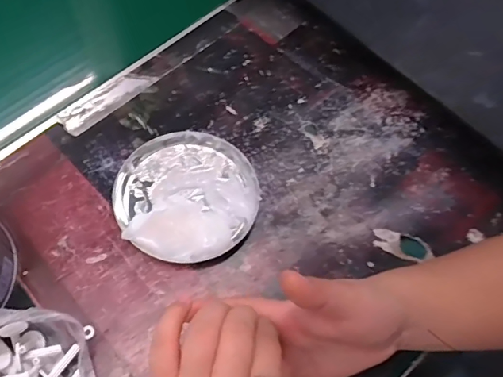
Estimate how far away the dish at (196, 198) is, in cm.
40.2
